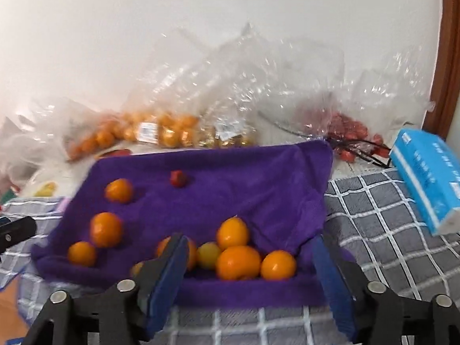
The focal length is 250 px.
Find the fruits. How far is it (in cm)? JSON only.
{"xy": [238, 261], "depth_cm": 21.1}
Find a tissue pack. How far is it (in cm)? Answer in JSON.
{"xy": [435, 178], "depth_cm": 23.5}
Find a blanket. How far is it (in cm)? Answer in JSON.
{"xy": [425, 262], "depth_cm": 21.0}
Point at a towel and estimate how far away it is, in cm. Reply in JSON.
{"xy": [247, 191], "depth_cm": 32.2}
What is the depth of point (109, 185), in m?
0.311
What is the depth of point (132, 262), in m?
0.245
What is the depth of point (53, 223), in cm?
28.9
